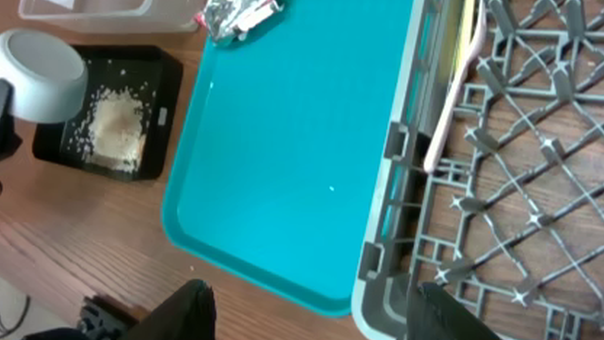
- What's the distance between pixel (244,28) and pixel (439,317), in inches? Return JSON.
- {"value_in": 20.5}
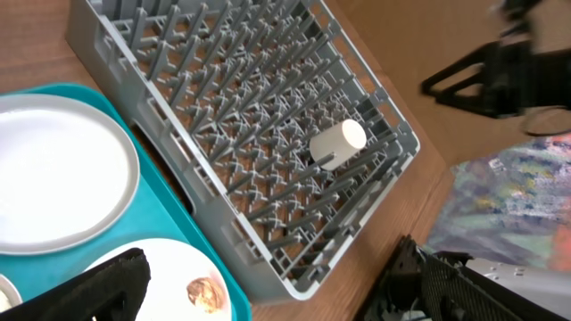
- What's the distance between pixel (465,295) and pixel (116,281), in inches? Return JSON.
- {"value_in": 3.6}
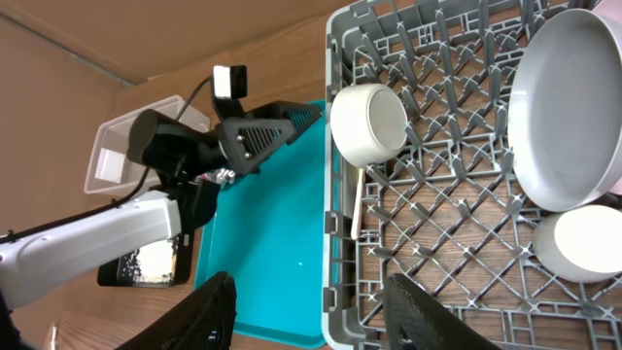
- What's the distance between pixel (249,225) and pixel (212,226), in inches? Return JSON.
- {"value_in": 3.8}
